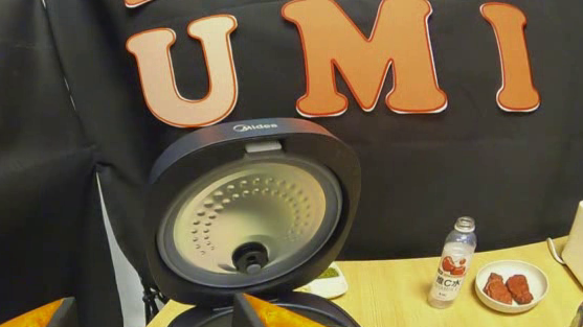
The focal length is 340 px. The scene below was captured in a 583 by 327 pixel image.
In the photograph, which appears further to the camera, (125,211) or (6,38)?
(125,211)

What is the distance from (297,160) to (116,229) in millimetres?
960

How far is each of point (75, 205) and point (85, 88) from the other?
422mm

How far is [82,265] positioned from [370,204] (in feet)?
2.86

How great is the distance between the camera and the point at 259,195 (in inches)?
13.18

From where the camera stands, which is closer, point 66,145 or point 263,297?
point 263,297

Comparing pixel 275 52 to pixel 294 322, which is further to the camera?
pixel 275 52

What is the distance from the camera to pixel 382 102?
0.72 meters

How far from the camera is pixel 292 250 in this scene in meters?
0.39

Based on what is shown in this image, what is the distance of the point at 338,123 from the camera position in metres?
0.75

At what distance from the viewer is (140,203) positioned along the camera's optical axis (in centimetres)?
98.9

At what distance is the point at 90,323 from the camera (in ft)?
2.92

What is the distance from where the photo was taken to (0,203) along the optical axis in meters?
0.54

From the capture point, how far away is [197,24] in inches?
29.49

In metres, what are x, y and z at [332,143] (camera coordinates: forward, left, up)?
(0.305, -0.038, 0.020)

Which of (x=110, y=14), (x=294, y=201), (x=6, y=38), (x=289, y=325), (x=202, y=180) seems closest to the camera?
(x=289, y=325)

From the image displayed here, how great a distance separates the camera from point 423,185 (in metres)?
0.72

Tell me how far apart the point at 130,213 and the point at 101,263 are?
0.778 feet

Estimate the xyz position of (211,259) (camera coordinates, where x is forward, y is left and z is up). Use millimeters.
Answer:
(357, 84, -124)

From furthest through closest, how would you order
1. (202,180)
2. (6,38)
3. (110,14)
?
(110,14) → (6,38) → (202,180)

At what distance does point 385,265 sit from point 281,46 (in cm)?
61.8

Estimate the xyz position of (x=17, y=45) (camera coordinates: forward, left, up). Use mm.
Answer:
(646, 723, 402)
